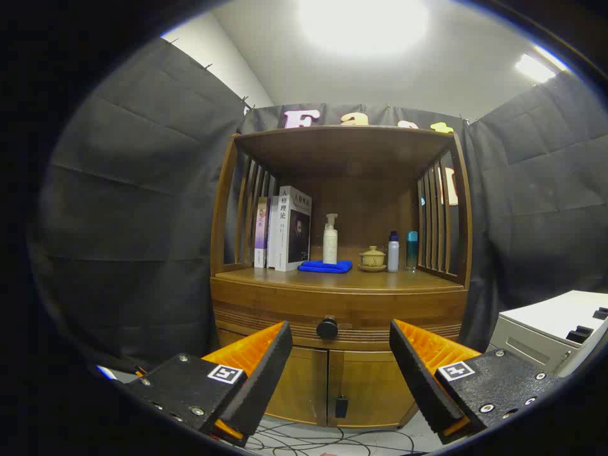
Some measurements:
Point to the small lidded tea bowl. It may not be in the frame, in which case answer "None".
(373, 258)
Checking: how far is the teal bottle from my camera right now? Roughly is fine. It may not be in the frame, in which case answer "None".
~23 in.
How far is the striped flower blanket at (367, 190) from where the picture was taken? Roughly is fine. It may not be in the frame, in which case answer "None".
None
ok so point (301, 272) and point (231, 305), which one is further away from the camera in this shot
Point (301, 272).
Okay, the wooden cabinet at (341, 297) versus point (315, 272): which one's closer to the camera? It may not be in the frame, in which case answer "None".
The wooden cabinet at (341, 297).
